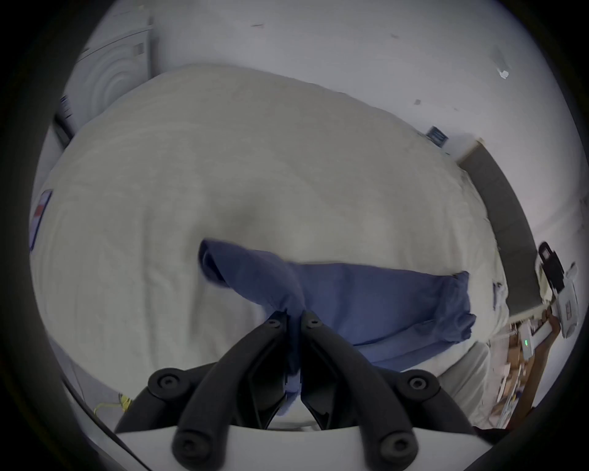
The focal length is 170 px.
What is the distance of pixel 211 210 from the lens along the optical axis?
0.24 m

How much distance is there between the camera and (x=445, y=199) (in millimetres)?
490

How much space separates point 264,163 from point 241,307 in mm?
243

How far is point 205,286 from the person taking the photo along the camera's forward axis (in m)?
0.20

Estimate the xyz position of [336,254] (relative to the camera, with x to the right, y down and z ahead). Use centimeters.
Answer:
(6.4, 3.0, 26.5)

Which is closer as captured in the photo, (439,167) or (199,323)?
(199,323)

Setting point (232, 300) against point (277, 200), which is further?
point (277, 200)

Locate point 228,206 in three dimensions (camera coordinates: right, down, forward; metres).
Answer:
(-0.101, -0.045, 0.247)

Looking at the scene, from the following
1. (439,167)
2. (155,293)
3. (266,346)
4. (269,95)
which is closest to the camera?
(266,346)

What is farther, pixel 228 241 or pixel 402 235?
pixel 402 235

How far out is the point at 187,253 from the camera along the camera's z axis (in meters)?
0.20

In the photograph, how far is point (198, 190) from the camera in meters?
0.24

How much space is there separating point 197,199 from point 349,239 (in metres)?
0.25

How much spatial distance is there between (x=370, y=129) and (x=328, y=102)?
198 millimetres

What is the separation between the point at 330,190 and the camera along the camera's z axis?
1.032 feet

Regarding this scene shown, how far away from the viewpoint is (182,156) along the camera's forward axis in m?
0.26

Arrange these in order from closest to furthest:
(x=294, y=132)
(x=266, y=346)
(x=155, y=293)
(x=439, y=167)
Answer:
(x=266, y=346) → (x=155, y=293) → (x=294, y=132) → (x=439, y=167)

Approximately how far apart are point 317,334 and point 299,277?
149 mm

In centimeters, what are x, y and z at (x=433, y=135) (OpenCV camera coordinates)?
(95.9, -69.7, 81.2)

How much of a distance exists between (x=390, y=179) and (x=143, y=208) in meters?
0.54

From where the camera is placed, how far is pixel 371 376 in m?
0.04

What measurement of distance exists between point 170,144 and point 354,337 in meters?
0.47

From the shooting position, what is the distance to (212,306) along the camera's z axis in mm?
189
